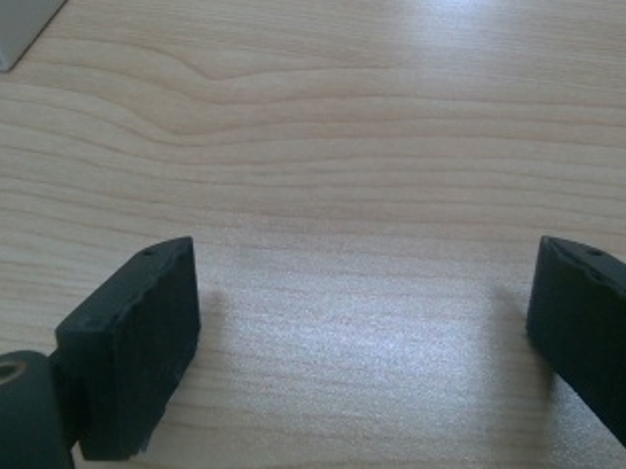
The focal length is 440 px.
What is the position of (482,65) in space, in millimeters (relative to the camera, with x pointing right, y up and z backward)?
(57, 57, -146)

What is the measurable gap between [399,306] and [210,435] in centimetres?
5.2

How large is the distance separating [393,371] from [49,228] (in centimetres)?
9.8

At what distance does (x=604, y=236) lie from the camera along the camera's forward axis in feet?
0.375

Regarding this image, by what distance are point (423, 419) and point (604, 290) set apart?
1.80 inches

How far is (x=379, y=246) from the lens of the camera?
11.4 cm

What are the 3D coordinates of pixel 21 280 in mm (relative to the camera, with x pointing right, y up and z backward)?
(-75, -12, -113)

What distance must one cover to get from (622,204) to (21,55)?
0.197m

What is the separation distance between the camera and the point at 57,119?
13.9cm

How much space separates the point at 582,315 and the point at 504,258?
3.8 centimetres

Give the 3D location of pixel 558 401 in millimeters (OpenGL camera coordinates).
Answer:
(55, -37, -95)

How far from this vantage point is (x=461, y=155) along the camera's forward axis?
0.128 metres

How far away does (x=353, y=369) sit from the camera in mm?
99

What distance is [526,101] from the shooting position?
138 millimetres

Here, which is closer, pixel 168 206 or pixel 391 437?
pixel 391 437

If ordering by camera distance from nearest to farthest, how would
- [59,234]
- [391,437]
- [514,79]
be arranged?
1. [391,437]
2. [59,234]
3. [514,79]

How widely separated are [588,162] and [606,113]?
0.022 m

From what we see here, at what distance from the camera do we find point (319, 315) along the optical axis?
0.106m

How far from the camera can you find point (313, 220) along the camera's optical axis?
119 mm

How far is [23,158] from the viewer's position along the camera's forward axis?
132 mm

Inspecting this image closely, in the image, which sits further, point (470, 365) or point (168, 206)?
point (168, 206)

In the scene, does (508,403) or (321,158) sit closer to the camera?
(508,403)

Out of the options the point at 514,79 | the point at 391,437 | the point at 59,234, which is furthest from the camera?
the point at 514,79
